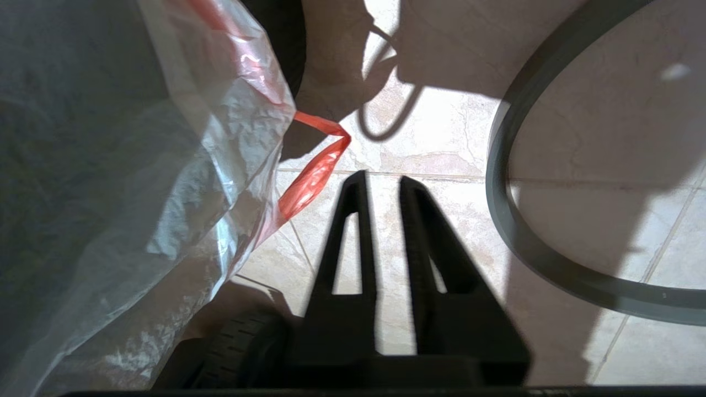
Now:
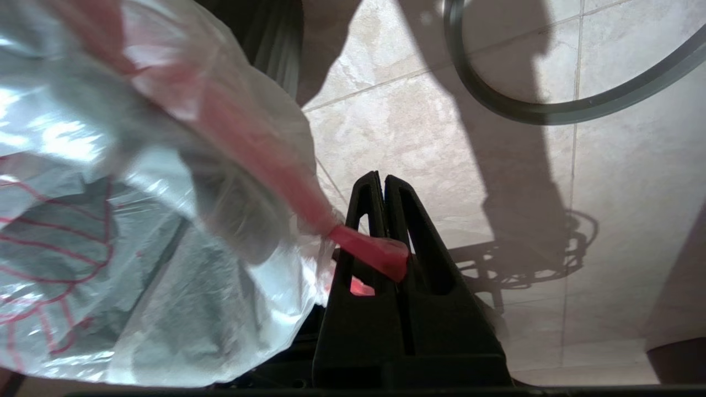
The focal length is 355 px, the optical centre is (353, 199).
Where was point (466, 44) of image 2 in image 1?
[512, 167]
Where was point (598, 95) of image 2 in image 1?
[678, 290]
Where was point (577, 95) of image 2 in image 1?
[647, 278]
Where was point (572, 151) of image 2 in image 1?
[614, 335]
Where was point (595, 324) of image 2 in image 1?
out of view
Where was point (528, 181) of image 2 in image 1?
[542, 342]
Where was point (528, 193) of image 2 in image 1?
[538, 355]
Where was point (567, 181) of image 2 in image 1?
[595, 362]
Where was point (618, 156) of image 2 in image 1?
[677, 364]
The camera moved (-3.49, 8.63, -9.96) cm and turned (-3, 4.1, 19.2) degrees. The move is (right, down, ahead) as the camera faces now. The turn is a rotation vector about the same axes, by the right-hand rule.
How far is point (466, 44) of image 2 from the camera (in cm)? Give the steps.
Match in image 1: (512, 167)
Lens distortion: small
Without the rotation = (512, 167) rotated by (3, -4.1, -19.2) degrees = (462, 104)
Disparity in y = 104 - 44 = 60 px
Pixels from centre = 104 - 199 = -95 px
Depth = (focal length * move down - pixels from centre * move ahead) / disparity = (355 * 8.63 - (-95) * (-9.96)) / 60 = (3063.65 - 946.2) / 60 = 2117.45 / 60 = 35.3 cm
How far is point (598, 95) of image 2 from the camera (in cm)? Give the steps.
Match in image 1: (678, 290)
Lens distortion: small
Without the rotation = (678, 290) rotated by (3, -4.1, -19.2) degrees = (641, 166)
Disparity in y = 166 - 95 = 71 px
Pixels from centre = 166 - 199 = -33 px
Depth = (focal length * move down - pixels from centre * move ahead) / disparity = (355 * 8.63 - (-33) * (-9.96)) / 71 = (3063.65 - 328.68) / 71 = 2734.97 / 71 = 38.5 cm
